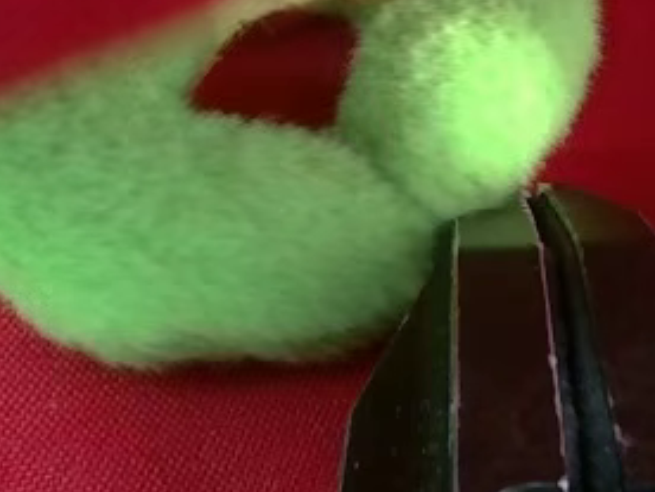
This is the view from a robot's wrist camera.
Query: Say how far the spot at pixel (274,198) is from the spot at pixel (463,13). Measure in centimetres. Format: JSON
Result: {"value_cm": 2.5}
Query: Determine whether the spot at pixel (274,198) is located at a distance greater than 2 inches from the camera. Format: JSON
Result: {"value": true}
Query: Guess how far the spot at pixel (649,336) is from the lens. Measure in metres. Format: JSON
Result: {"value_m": 0.064}
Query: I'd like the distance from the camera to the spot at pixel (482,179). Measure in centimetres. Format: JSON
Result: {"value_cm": 8.1}
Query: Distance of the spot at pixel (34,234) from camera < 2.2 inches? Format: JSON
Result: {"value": false}
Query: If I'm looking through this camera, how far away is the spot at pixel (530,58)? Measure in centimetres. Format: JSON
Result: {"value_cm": 8.4}
